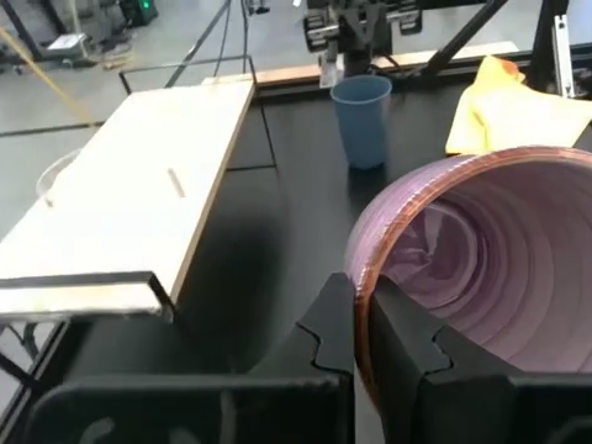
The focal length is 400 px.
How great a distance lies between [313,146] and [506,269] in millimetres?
584

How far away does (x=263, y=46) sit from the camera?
356.4 cm

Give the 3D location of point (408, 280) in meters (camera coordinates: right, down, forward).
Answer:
(0.045, 0.024, 0.157)

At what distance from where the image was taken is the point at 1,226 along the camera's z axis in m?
2.251

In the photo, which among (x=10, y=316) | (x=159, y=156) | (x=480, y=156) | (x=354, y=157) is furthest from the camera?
(x=354, y=157)

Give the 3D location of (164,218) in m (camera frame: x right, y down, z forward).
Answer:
(-0.123, -0.003, 0.385)

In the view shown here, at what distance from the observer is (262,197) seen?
2.056 ft

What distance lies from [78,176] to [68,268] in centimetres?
15.4

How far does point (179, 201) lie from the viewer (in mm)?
402

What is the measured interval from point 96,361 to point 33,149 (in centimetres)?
298.9

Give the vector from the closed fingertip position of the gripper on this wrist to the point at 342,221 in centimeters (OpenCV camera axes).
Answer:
(4.8, -2.1, 44.6)

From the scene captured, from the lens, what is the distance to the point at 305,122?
774mm

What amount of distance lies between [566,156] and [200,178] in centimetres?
37.3

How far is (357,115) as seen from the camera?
1.806ft

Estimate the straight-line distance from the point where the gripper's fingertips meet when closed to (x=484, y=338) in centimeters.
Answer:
6.6

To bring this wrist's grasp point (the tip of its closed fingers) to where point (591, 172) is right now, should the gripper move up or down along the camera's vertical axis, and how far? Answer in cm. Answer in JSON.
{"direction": "up", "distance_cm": 3.3}

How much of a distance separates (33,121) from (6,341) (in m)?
2.263

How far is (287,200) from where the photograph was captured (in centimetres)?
61.0

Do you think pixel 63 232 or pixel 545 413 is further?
pixel 63 232

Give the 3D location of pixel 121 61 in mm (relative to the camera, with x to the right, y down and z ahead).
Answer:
(-1729, -1601, 4082)

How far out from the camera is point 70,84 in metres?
3.791

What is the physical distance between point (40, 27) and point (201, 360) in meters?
5.228

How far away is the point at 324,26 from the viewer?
622mm

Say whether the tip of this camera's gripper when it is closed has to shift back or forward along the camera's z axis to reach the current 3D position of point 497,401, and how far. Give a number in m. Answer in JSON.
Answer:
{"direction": "back", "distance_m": 0.070}

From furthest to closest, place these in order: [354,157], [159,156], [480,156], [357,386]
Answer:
[354,157], [159,156], [357,386], [480,156]

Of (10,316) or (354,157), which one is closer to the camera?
(10,316)

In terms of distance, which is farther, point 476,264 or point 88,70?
point 88,70
